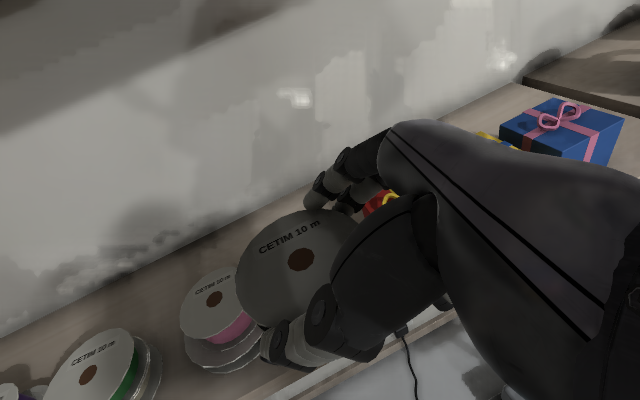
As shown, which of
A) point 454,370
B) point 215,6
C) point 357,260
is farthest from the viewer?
point 454,370

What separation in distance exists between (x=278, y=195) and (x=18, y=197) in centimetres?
27.1

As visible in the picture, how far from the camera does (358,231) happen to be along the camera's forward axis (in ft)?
0.28

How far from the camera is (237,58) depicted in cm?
30.3

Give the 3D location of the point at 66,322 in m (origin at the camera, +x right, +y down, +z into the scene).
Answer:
(-0.310, 0.150, 0.366)

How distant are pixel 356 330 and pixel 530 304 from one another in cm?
5.1

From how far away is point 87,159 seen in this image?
30.6 centimetres

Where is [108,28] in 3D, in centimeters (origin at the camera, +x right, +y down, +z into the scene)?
(-18.1, -14.7, 25.7)

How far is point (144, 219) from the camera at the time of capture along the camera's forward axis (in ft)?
1.19

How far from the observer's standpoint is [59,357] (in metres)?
0.33

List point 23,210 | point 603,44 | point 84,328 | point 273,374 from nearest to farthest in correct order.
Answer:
1. point 273,374
2. point 23,210
3. point 84,328
4. point 603,44

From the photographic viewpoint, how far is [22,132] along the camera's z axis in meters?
0.28

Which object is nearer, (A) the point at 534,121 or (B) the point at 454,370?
(A) the point at 534,121

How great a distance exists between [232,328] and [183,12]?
11.05 inches

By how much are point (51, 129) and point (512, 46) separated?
553mm

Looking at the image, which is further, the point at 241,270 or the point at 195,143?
the point at 195,143

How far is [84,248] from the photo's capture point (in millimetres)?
357

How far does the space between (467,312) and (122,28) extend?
0.33 metres

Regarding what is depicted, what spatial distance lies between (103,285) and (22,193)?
0.495ft

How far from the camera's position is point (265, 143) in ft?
1.19

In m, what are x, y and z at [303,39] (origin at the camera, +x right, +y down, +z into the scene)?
(-0.017, -0.169, 0.315)

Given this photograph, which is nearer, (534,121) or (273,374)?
(273,374)

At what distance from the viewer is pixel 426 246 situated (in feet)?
0.24
